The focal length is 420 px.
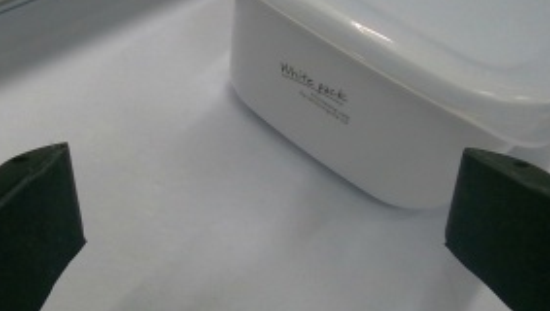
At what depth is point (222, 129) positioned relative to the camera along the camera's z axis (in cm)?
17.4

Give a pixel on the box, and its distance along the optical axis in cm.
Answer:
(446, 67), 11.5 cm

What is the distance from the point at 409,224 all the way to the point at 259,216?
0.186 feet

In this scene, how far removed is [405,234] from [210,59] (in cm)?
11.5

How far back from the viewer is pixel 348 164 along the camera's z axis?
15.9 cm

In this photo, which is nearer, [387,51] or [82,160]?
[387,51]

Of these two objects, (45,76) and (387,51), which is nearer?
(387,51)

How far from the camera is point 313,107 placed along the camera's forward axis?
0.151 metres

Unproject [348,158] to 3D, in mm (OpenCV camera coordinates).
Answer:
(26, 1, 157)

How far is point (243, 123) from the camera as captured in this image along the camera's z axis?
178mm

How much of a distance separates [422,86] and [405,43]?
0.040 feet

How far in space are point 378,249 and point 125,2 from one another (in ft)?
0.561

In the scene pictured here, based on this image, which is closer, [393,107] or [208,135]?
[393,107]

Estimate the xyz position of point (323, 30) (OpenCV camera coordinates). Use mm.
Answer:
(13, -36, 123)

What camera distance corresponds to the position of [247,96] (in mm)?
170

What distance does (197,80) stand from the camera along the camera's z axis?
0.188 metres

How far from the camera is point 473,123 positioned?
119 mm

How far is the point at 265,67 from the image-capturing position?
15.3 centimetres
